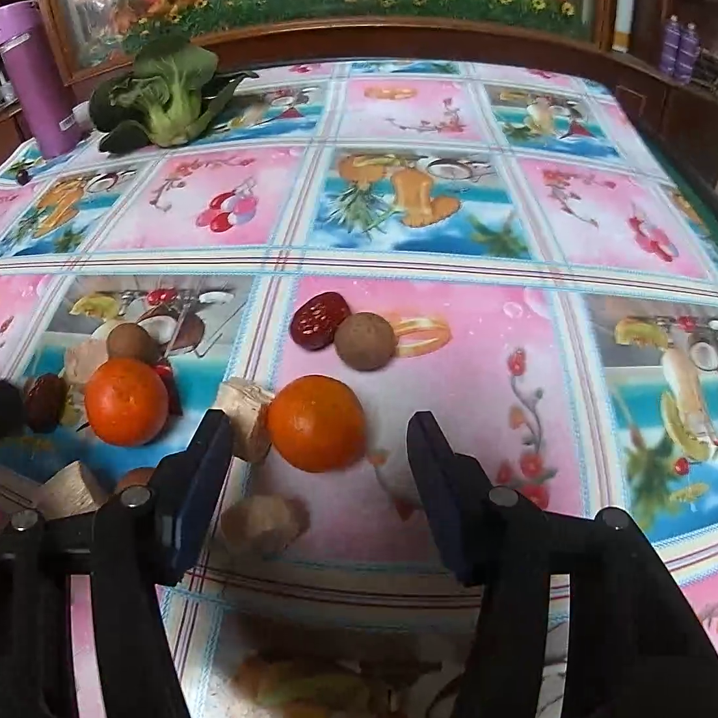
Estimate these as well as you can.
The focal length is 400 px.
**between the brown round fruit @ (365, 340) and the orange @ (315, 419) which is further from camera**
brown round fruit

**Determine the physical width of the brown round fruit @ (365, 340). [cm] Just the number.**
2.2

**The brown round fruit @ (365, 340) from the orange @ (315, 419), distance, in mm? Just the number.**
41

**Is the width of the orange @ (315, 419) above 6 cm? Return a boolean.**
False

